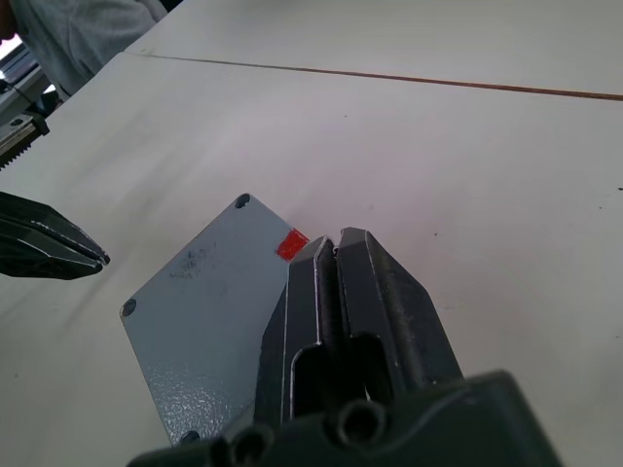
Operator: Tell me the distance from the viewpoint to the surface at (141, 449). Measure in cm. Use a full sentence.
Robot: Along the camera's viewing axis, the surface at (141, 449) is 13.1 cm out.
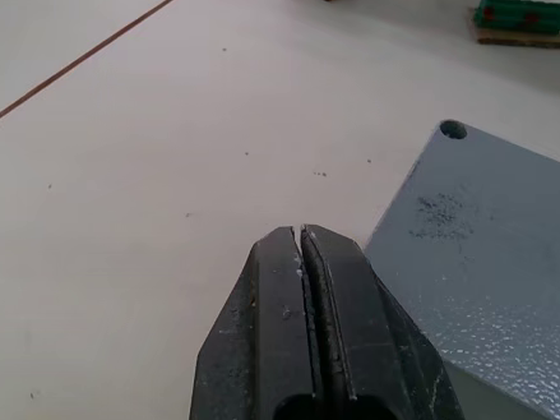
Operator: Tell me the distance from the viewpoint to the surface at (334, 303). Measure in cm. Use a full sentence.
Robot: Along the camera's viewing axis, the surface at (334, 303) is 7.0 cm out.
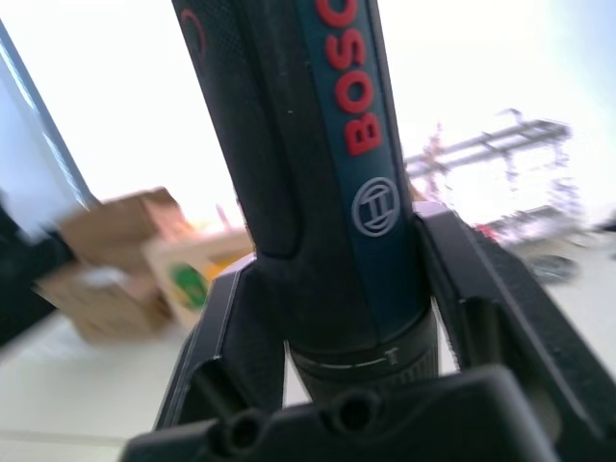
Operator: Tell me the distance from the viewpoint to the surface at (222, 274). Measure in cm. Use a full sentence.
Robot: Along the camera's viewing axis, the surface at (222, 274) is 8.3 cm out.
